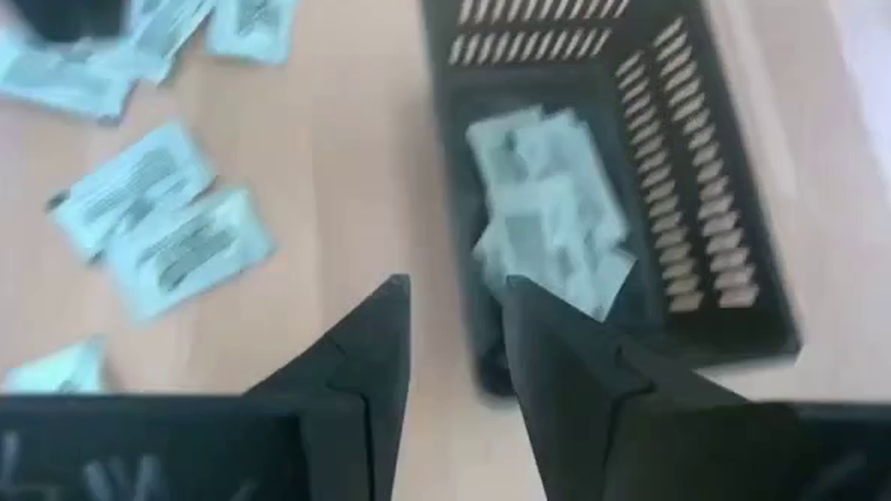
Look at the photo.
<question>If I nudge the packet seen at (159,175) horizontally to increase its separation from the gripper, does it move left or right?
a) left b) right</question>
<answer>a</answer>
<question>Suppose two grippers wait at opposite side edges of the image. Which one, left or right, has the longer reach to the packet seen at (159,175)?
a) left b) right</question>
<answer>b</answer>
